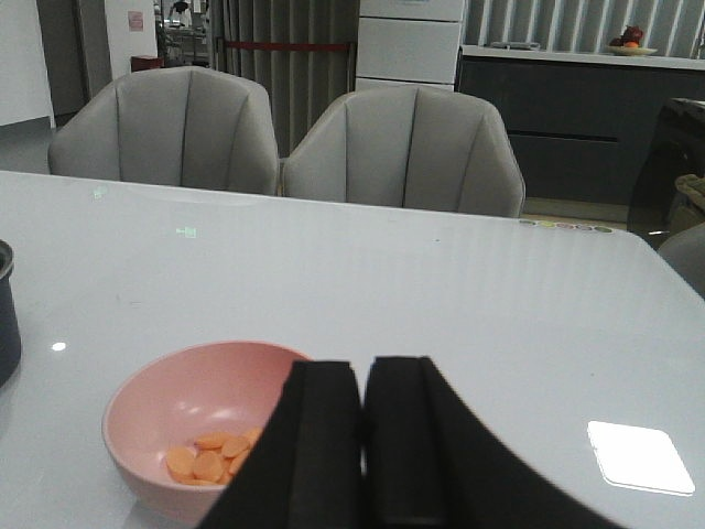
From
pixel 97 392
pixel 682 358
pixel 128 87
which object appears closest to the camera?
pixel 97 392

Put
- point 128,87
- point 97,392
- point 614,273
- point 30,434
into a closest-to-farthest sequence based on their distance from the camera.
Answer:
1. point 30,434
2. point 97,392
3. point 614,273
4. point 128,87

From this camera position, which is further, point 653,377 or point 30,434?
point 653,377

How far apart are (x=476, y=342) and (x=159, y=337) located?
29.2cm

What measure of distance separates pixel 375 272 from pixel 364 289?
0.158 ft

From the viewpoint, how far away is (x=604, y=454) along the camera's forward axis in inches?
15.09

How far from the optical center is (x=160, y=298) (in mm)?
563

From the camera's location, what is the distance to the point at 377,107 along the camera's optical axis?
3.794 feet

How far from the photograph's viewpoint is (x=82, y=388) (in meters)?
0.418

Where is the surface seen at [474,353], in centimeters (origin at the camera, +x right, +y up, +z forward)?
(11.4, -9.3, 49.6)

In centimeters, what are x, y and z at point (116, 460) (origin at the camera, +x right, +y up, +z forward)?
(-11.9, -10.6, 27.9)

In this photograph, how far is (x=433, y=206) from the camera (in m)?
1.141

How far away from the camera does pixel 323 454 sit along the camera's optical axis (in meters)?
0.085

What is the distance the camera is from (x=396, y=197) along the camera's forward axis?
1.171 m

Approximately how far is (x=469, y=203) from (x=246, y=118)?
498mm

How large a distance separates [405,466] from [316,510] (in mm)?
16

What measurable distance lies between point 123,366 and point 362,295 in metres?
0.250

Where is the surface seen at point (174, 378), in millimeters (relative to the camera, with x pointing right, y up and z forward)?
(-116, -84, 362)

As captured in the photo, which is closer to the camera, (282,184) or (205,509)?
(205,509)

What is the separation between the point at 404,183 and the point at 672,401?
30.94 inches

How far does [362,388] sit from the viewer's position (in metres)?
0.437

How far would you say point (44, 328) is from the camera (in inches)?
19.39
